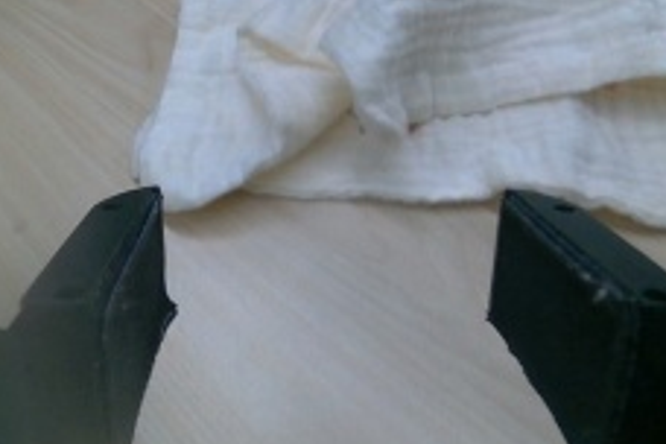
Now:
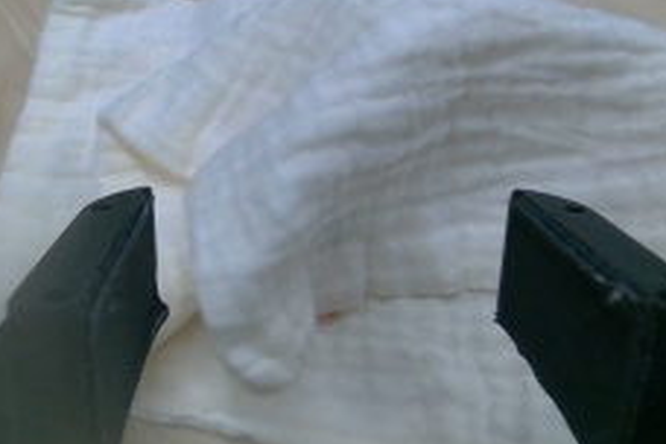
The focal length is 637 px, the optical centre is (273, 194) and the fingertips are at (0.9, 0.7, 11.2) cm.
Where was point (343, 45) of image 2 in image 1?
out of view
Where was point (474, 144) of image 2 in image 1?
[492, 12]
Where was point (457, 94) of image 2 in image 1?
out of view
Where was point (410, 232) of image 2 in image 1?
[457, 71]
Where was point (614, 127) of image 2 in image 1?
out of view
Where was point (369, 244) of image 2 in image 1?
[432, 76]
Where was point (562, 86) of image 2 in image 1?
out of view
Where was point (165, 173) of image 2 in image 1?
[289, 57]
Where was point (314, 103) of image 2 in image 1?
out of view
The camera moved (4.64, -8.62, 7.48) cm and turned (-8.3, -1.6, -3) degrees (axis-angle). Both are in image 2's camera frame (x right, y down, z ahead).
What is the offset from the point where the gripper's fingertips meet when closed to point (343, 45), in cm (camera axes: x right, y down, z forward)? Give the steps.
In image 1: out of view, so can't triangulate
Depth by eye ≈ 14.3 cm
Right of the camera = (x - centre x) × depth / focal length = (343 - 273) × 14.3 / 637 = 1.6 cm
Down from the camera = (y - centre y) × depth / focal length = (45 - 194) × 14.3 / 637 = -3.3 cm
Offset = (right, down, depth) - fingertips = (1.6, -3.3, 14.3) - (0.9, 0.7, 11.2) = (0.7, -4.0, 3.1) cm
If I closed now, would that point be between the fingertips? no
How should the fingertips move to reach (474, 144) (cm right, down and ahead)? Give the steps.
In image 1: (492, 12)
Lens distortion: small
With the camera's turn undone = (492, 12) rotated by (8.3, 1.6, 3) degrees = (537, -82)
Disparity in y = -82 - 144 = -226 px
Pixels from centre = -82 - 194 = -276 px
Depth = (focal length × move down - pixels from centre × move ahead) / disparity = (637 × (-8.62) - (-276) × 7.48) / (-226) = (-5490.94 - (-2064.48)) / (-226) = -3426.46 / (-226) = 15.2 cm
Right of the camera = (x - centre x) × depth / focal length = (474 - 273) × 15.2 / 637 = 4.8 cm
Down from the camera = (y - centre y) × depth / focal length = (144 - 194) × 15.2 / 637 = -1.2 cm
Offset = (right, down, depth) - fingertips = (4.8, -1.2, 15.2) - (0.9, 0.7, 11.2) = (3.9, -1.9, 4.0) cm
If I closed now, would that point be between the fingertips? no
